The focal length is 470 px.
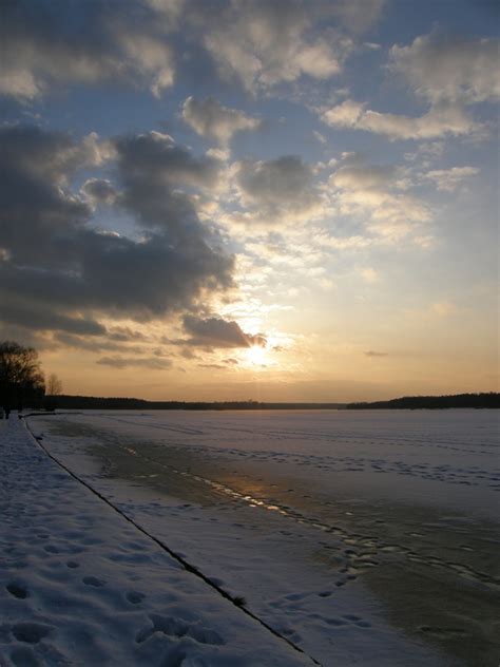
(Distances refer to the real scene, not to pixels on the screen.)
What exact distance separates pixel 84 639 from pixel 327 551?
13.7 feet

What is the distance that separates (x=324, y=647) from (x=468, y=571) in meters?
3.23

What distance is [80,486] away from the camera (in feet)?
39.8

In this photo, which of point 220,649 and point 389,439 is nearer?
point 220,649

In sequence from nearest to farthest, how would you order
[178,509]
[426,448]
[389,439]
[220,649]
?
[220,649] → [178,509] → [426,448] → [389,439]

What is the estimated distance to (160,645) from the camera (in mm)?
4172

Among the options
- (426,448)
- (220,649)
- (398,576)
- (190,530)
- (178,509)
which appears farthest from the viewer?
(426,448)

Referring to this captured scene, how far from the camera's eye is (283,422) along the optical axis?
6612 cm

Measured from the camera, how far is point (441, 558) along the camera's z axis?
7.05m

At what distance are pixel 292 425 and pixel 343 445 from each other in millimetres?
28405

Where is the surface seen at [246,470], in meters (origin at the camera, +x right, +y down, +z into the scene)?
(-0.13, 4.94, 16.91)

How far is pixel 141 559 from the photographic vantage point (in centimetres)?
647

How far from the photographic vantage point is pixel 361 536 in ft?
27.0

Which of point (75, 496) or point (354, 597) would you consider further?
point (75, 496)

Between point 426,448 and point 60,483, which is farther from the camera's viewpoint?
point 426,448

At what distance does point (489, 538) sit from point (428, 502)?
3.03m

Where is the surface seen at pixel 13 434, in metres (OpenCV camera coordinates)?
(-15.86, 6.75, 31.34)

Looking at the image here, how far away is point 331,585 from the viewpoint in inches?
234

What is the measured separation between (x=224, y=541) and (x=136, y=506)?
11.3 feet

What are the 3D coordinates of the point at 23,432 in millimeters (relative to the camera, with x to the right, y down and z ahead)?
(-16289, 7100, 33688)

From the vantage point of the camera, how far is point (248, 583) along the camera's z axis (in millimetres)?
5910

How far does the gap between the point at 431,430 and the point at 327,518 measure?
3545 centimetres

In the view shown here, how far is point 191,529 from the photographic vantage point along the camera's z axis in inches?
335
